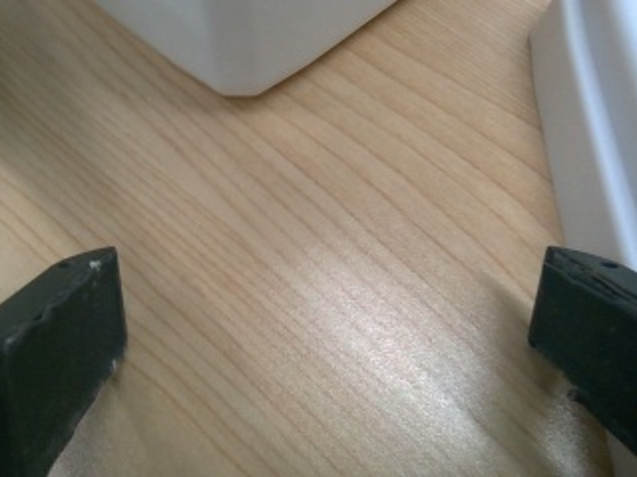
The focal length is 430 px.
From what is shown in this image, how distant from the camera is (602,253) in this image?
10.0 centimetres

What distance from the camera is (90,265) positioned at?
0.074 m

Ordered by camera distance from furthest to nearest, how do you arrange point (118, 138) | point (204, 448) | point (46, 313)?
point (118, 138), point (204, 448), point (46, 313)

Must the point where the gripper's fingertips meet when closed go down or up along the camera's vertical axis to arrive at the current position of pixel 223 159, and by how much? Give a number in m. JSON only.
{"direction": "up", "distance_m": 0.028}

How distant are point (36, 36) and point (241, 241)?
0.349 ft

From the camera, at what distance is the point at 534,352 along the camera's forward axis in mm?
100

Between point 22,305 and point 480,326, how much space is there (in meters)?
0.091

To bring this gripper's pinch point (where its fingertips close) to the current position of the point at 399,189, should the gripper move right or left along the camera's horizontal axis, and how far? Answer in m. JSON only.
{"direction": "right", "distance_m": 0.021}

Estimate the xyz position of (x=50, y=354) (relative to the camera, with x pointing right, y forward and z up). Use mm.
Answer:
(-40, 61, -17)

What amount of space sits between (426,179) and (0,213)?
0.375 ft

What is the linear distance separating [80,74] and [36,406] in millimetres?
111

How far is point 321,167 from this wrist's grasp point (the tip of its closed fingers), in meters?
0.027

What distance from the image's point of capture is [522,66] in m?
0.140

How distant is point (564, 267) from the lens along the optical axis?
0.078 metres

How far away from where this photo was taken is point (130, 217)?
0.360 feet

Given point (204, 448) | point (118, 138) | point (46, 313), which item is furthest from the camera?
point (118, 138)

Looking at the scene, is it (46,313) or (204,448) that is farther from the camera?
(204,448)

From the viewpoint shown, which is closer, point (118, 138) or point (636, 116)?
point (636, 116)

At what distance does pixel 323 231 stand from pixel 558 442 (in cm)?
6.7

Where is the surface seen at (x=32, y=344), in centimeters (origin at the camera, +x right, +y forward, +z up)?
(-4.0, 5.7, -1.5)

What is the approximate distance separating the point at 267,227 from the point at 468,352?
56 mm

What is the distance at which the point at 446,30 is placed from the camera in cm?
14.6

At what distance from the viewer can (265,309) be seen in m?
0.101

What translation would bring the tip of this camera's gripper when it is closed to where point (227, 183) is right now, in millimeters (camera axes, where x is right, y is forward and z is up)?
(-25, 3, 21)

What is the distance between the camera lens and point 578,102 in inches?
4.49

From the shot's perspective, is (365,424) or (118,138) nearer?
(365,424)

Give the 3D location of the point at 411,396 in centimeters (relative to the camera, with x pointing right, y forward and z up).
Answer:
(2.0, 9.4, -3.4)
